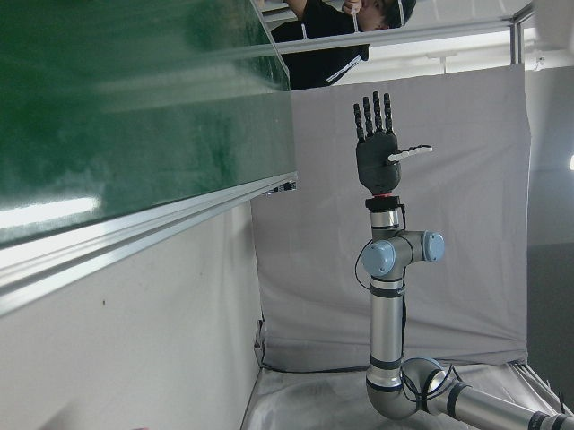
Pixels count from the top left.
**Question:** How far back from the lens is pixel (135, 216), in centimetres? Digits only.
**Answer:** 19.4

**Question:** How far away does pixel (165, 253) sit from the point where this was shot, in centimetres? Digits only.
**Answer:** 71.3

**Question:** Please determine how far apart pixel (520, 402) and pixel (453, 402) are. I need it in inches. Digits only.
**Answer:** 14.9

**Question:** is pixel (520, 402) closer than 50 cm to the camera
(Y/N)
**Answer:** N

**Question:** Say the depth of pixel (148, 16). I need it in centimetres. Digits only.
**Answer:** 22.6

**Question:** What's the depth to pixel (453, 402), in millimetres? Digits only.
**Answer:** 1004

